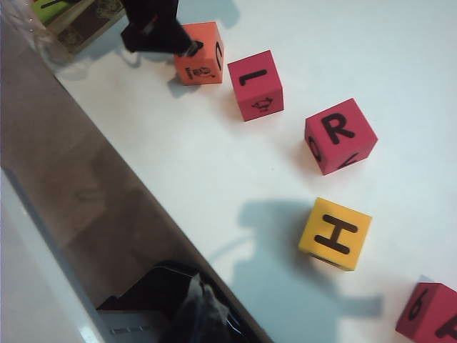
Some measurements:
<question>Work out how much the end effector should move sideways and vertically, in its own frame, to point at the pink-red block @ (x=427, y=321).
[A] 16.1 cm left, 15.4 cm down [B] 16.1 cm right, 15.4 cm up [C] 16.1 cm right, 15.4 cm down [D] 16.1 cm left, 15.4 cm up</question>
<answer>C</answer>
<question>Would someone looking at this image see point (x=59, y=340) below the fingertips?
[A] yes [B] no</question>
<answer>A</answer>
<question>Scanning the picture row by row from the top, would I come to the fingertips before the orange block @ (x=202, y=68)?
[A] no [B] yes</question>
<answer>A</answer>
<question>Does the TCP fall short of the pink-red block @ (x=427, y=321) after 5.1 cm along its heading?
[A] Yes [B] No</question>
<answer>A</answer>
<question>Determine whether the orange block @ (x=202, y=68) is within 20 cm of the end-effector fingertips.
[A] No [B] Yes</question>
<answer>A</answer>
